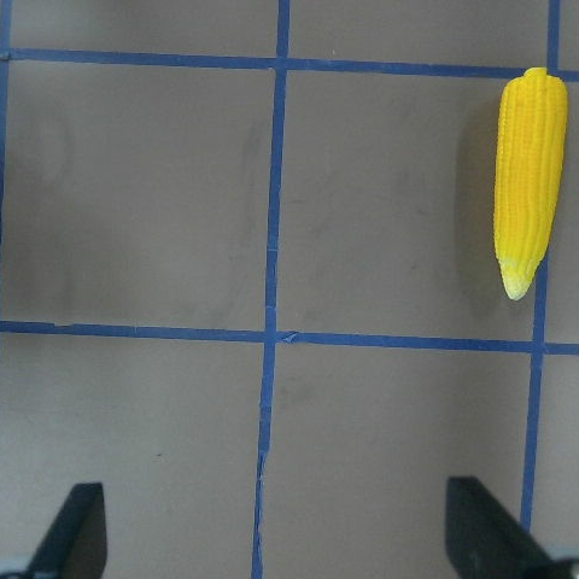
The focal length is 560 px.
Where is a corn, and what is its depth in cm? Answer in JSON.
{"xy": [534, 99], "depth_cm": 44.1}
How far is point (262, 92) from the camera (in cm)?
48.4
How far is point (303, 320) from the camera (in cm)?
49.3
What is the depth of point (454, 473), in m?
0.499
